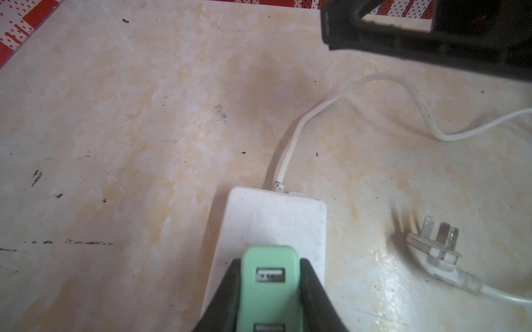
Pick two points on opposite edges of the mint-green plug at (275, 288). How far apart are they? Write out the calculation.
Actual span ≈ 2.4 cm
Edge pixels: (240, 288), (299, 288)
Apparent span = 299 − 240 = 59 px
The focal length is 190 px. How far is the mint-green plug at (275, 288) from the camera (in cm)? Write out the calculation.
Depth = focal length × actual span ÷ apparent span = 190 × 2.4 ÷ 59 = 7.7 cm
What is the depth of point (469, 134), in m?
0.202
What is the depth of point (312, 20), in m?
0.278
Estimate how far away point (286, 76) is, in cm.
23.6
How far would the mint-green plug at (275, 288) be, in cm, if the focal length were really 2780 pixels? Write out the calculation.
Depth = focal length × actual span ÷ apparent span = 2780 × 2.4 ÷ 59 = 113.1 cm
